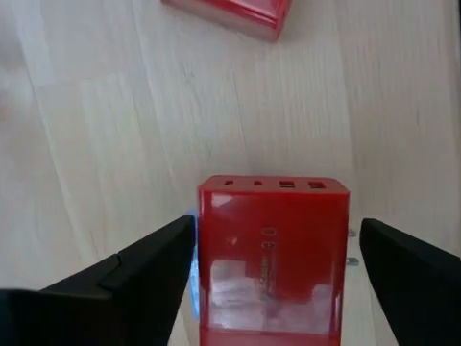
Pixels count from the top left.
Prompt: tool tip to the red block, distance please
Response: approximately 1.8 cm

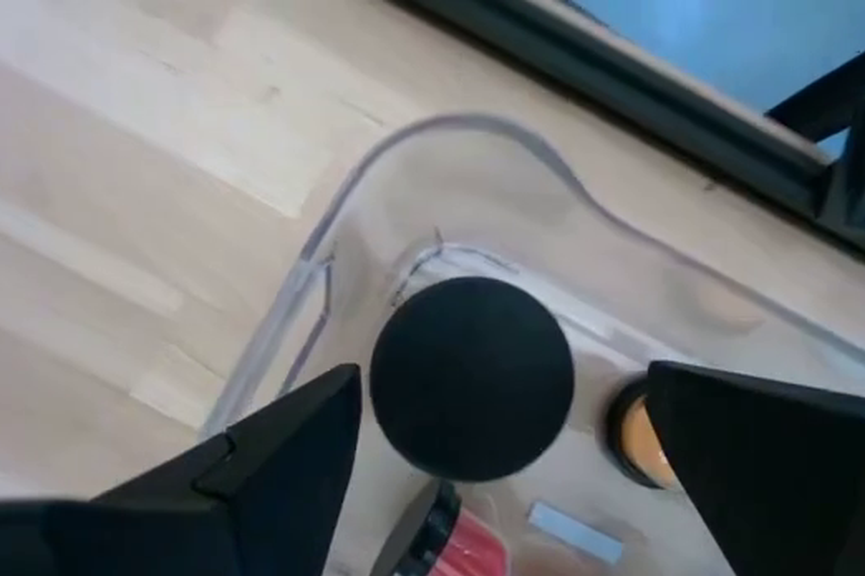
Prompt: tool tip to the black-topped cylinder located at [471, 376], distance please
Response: approximately 1.0 cm

